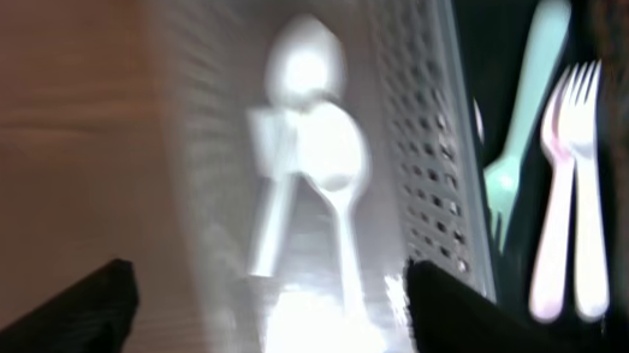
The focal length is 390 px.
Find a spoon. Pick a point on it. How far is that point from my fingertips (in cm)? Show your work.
Where the fingertips would meet: at (262, 281), depth ≈ 9.5 cm
Spoon: at (304, 66), depth ≈ 26.9 cm
Forward = object depth - fingertip depth = 26.9 - 9.5 = 17.4 cm
Right of the fingertips ≈ 2.7 cm
Down from the fingertips ≈ -8.7 cm
Total distance = sqrt(forward^2 + right^2 + down^2) = sqrt(17.4^2 + 2.7^2 + (-8.7)^2) = 19.6 cm
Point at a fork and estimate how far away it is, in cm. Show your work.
Location: (547, 281)
Opposite edges: (545, 322), (563, 74)
Apparent size = sqrt((563 - 545)^2 + (322 - 74)^2) = 249 px
Real size ≈ 16.7 cm
Distance from the camera = focal length * real size / apparent size = 390 * 16.7 / 249 = 26.2 cm
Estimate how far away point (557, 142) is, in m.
0.26
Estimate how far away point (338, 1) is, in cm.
26.7
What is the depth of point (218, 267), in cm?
27.6
